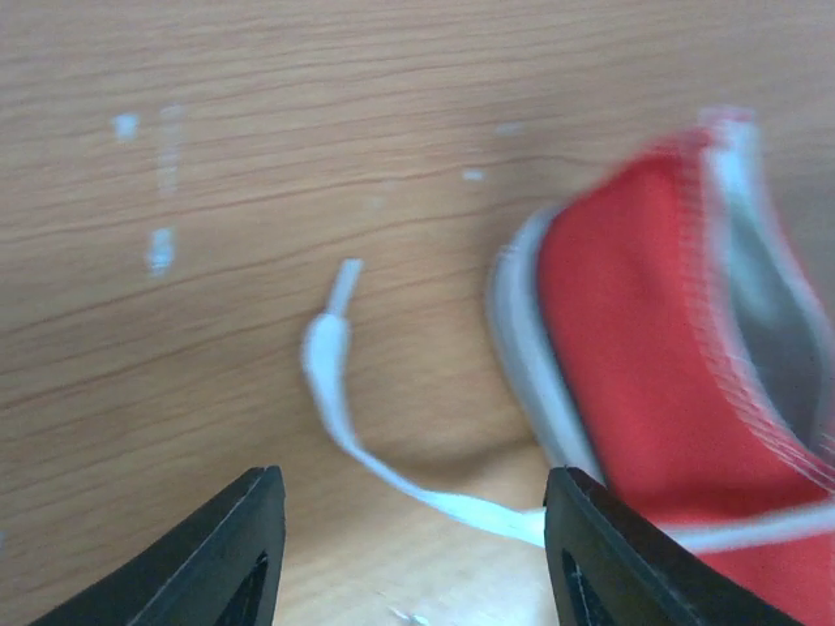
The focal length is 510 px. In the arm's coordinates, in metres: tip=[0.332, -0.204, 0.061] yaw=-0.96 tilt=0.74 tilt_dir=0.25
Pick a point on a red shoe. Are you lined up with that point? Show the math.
Red shoe: pixel (662, 333)
Going straight down, the gripper lands at: (360, 481)
Gap right in the image ≈ 0.058 m
Gap up in the image ≈ 0.035 m
Image right, in the arm's axes = (cos(yaw), sin(yaw)) = (cos(-0.96), sin(-0.96)) = (0.574, -0.819)
Image up, in the arm's axes = (-sin(yaw), cos(yaw)) = (0.819, 0.574)
Move = gap right × image right + gap up × image up = 0.058 × (0.574, -0.819) + 0.035 × (0.819, 0.574) = (0.062, -0.027) m
New position = tip + move = (0.332, -0.204) + (0.062, -0.027) = (0.394, -0.231) m
Distance to move = √(0.062² + (-0.027)²) = 0.068 m
Lined up (within 0.02 m)? 0.068 ≥ 0.02, so no
